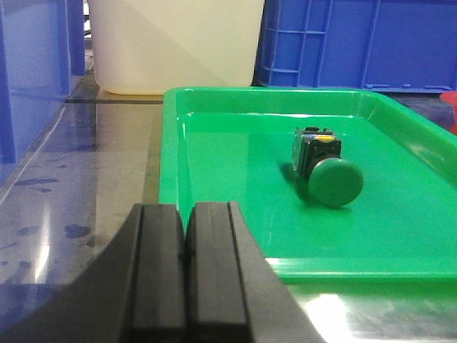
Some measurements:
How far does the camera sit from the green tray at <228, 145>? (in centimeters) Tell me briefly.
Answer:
Relative to the camera, the green tray at <228, 145> sits at a depth of 40.3 cm.
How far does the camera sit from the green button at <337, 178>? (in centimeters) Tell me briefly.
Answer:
Relative to the camera, the green button at <337, 178> sits at a depth of 28.5 cm.
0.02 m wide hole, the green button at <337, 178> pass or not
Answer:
No
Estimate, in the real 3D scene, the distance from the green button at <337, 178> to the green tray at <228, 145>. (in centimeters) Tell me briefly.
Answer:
Straight-line distance, the green button at <337, 178> to the green tray at <228, 145>: 13.6 cm.
